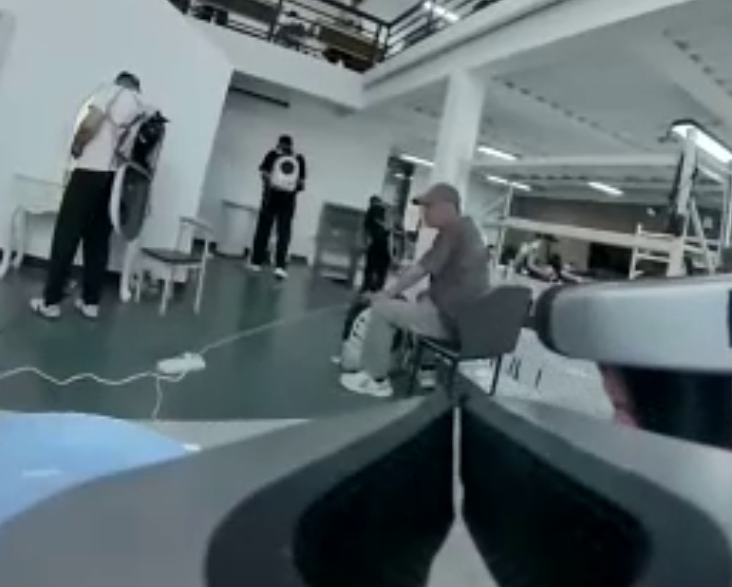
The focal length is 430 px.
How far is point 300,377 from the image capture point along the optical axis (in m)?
2.602

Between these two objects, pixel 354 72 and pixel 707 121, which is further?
pixel 354 72

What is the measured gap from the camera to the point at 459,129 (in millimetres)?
3142

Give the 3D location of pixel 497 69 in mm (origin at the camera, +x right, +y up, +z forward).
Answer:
(973, 1700, 2858)

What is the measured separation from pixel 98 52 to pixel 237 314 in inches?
91.89

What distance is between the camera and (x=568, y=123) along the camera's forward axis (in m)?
4.061

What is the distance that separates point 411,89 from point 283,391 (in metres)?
3.041

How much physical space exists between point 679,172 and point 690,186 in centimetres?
8.4

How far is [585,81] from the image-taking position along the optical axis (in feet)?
10.073

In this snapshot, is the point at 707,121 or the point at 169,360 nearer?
the point at 169,360

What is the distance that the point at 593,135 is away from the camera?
13.682 ft

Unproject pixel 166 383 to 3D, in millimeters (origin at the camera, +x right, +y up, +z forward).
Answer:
(-995, -469, 2174)

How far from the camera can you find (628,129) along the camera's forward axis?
388.8 cm

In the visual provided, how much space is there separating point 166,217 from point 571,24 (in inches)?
129.55

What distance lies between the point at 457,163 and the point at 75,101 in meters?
3.051

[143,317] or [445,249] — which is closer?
[445,249]

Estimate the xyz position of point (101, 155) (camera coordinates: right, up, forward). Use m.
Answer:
(-1.617, 0.742, 2.366)

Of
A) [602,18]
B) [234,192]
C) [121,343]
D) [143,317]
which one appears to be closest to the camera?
[602,18]

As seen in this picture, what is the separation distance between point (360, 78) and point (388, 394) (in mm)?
4004

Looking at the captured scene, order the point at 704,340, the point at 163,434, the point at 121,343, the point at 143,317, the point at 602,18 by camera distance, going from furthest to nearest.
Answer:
1. the point at 143,317
2. the point at 121,343
3. the point at 602,18
4. the point at 163,434
5. the point at 704,340

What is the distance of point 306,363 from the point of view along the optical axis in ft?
9.219

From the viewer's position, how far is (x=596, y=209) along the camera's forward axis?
5.303m

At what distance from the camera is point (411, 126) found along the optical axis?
5.460 meters
